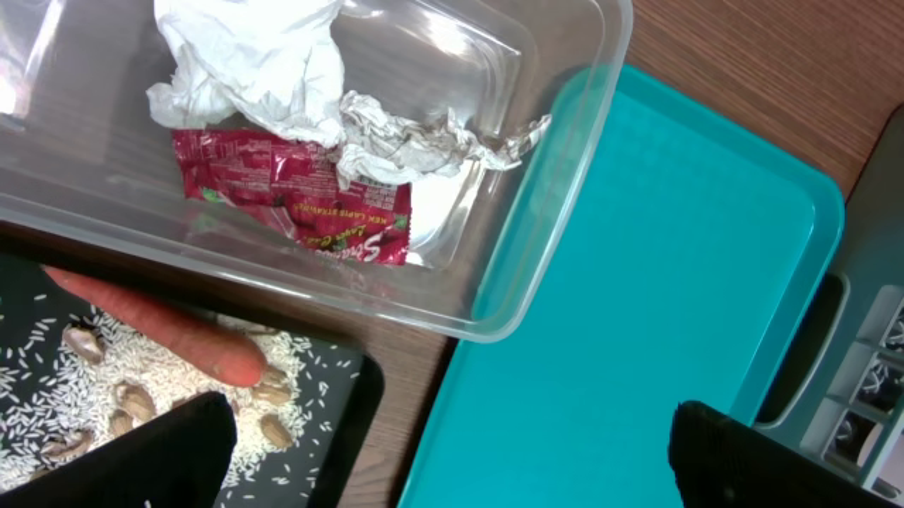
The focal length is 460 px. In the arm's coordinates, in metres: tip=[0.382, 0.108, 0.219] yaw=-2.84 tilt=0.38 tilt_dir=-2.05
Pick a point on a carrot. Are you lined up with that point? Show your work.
Carrot: pixel (218, 350)
Spot straight below the gripper: (366, 256)
Gap right in the image ~ -0.086 m
Gap up in the image ~ -0.056 m
Image right, in the arm's axes = (cos(yaw), sin(yaw)) = (cos(-2.84), sin(-2.84)) = (-0.955, -0.297)
Image up, in the arm's axes = (-sin(yaw), cos(yaw)) = (0.297, -0.955)
Move = gap right * image right + gap up * image up = -0.086 * (-0.955, -0.297) + (-0.056) * (0.297, -0.955) = (0.065, 0.079) m
Target = tip + move = (0.382, 0.108) + (0.065, 0.079) = (0.447, 0.187) m
Length of the move = sqrt(0.065**2 + 0.079**2) = 0.102 m
Lined up (within 0.02 m)? 0.102 >= 0.02, so no
